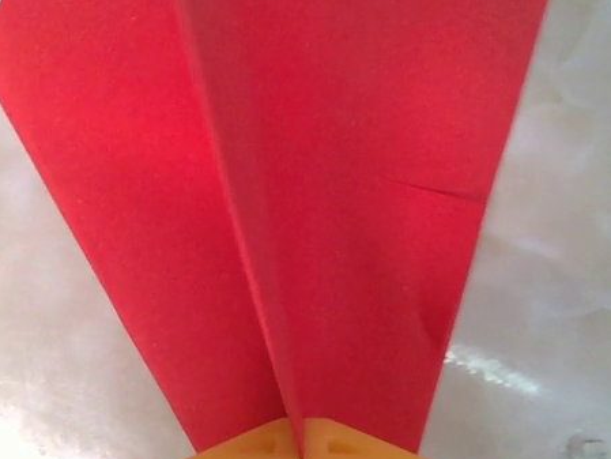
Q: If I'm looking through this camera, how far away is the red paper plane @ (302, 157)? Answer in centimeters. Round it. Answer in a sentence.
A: The red paper plane @ (302, 157) is at a depth of 10 centimeters.
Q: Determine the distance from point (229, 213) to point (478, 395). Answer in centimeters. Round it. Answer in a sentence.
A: The Euclidean distance from point (229, 213) to point (478, 395) measures 6 centimeters.
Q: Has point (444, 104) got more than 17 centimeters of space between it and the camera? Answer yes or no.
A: no
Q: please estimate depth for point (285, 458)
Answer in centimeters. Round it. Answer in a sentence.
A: In camera coordinates, point (285, 458) has a depth of 7 centimeters.
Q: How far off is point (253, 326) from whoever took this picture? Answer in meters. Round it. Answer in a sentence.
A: In camera coordinates, point (253, 326) has a depth of 0.10 meters.
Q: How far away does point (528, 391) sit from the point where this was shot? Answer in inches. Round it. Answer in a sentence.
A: Relative to the camera, point (528, 391) sits at a depth of 4 inches.
